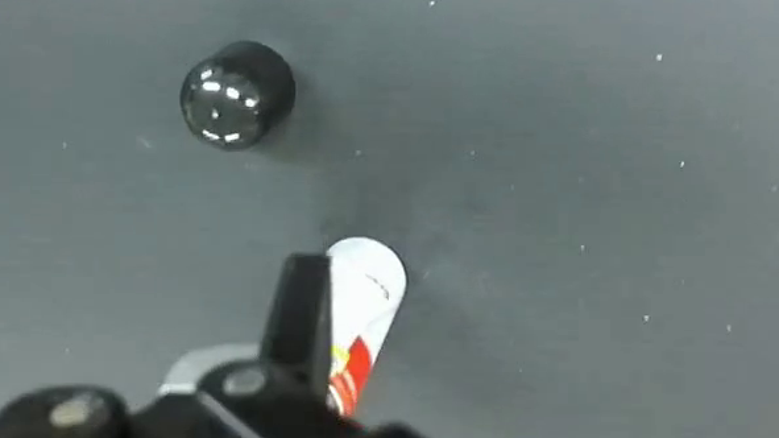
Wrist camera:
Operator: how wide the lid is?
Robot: About 0.064 meters across.
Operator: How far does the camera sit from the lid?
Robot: 0.504 meters.
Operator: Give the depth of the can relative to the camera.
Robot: 0.524 meters, roughly.
